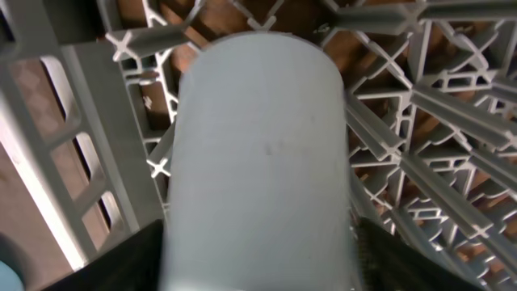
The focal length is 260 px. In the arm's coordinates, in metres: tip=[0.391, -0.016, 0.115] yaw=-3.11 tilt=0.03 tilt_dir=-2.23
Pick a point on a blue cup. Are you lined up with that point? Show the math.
Blue cup: pixel (258, 145)
Where the gripper would land: (254, 128)
Gap right in the picture ≈ 0.001 m
Gap up in the picture ≈ 0.039 m (measured parallel to the ground, though from here the point appears below the landing spot)
Picture right, in the arm's axes = (cos(yaw), sin(yaw)) = (cos(-3.11), sin(-3.11)) = (-1.000, -0.032)
Picture up, in the arm's axes = (-sin(yaw), cos(yaw)) = (0.032, -1.000)
Move = gap right × picture right + gap up × picture up = 0.001 × (-1.000, -0.032) + 0.039 × (0.032, -1.000) = (0.000, -0.039) m
Goal = tip + move = (0.391, -0.016) + (0.000, -0.039) = (0.391, -0.055) m
Length of the move = √(0.000² + (-0.039)²) = 0.039 m
Lined up (within 0.02 m)? 0.039 ≥ 0.02, so no
